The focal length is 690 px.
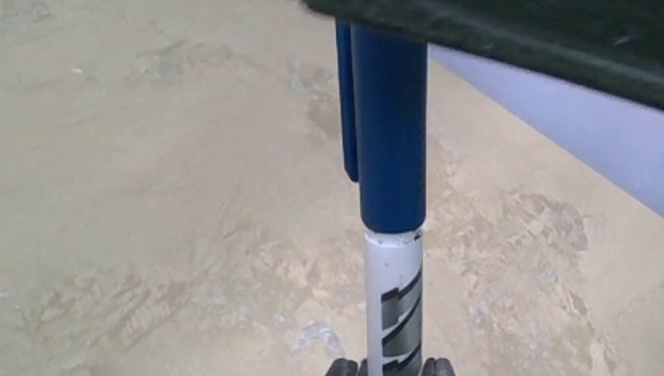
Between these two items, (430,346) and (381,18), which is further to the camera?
(430,346)

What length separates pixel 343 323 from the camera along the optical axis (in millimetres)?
464

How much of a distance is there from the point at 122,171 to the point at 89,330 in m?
0.130

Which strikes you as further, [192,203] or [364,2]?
[192,203]

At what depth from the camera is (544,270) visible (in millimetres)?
545

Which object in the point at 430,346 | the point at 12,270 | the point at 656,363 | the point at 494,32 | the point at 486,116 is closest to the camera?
the point at 494,32

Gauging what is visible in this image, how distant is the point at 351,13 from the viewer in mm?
74

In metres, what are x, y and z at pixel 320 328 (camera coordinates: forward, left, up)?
(0.458, 0.006, -0.093)

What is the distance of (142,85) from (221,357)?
0.810ft

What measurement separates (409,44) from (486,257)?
45.9cm

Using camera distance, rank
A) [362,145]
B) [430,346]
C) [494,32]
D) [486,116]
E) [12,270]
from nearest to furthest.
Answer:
[494,32] → [362,145] → [12,270] → [430,346] → [486,116]

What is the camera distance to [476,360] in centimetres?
46.8

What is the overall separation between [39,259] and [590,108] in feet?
1.636

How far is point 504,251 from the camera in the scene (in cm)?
55.0

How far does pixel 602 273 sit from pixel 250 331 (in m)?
0.304

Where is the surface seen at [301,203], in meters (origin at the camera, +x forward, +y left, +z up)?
(0.531, 0.021, -0.012)

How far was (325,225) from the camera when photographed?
20.51 inches

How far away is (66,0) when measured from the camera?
0.622 metres

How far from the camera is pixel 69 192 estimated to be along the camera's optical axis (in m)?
0.488

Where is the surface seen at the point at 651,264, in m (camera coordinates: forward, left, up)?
(0.585, -0.288, -0.067)

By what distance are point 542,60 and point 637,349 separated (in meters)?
0.509

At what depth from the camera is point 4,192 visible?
1.560ft
